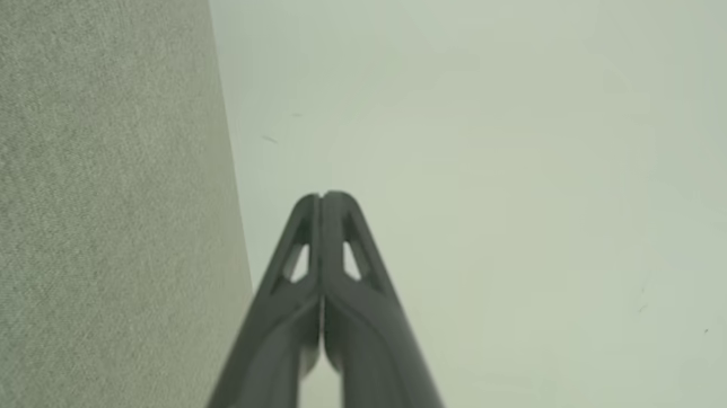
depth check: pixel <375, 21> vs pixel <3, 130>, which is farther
The more distant is pixel <375, 21>.
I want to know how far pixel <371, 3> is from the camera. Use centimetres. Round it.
Roughly 49 cm.
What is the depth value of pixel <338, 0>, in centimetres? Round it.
The camera is 49 cm from pixel <338, 0>.
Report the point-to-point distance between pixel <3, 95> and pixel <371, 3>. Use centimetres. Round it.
Around 36 cm.
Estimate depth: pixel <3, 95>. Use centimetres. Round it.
The depth is 19 cm.
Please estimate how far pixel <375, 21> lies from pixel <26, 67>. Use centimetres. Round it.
~35 cm
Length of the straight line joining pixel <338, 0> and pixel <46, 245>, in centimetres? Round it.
Roughly 36 cm.
